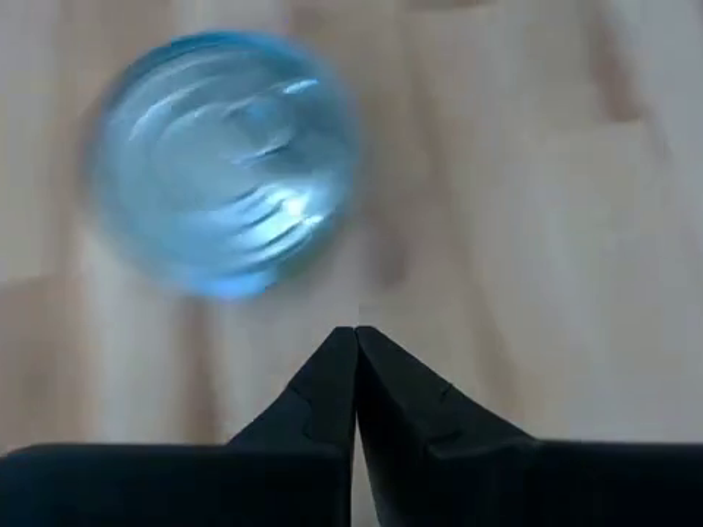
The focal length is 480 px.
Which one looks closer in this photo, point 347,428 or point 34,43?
point 347,428

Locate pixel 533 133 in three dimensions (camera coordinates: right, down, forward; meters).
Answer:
(0.070, -0.050, 0.190)

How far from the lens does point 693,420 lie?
0.546 feet

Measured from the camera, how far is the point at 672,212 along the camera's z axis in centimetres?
18.5

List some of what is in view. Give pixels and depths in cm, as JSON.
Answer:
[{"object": "tin", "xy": [223, 161], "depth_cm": 16.6}]

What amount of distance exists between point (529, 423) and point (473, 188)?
8.5cm

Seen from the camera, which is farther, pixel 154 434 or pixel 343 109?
pixel 343 109

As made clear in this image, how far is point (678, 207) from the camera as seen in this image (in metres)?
0.186

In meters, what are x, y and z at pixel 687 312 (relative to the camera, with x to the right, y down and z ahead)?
(0.118, 0.017, 0.176)

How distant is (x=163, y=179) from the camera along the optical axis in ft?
0.541

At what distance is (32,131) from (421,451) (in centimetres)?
19.1

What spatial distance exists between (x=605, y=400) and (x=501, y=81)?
12.5 centimetres

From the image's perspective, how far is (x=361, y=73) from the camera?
0.191 meters

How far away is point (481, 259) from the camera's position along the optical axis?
0.175 m

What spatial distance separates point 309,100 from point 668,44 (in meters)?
0.151

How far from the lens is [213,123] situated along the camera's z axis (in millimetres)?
167

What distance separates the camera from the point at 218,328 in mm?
162

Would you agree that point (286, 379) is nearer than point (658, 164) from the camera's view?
Yes
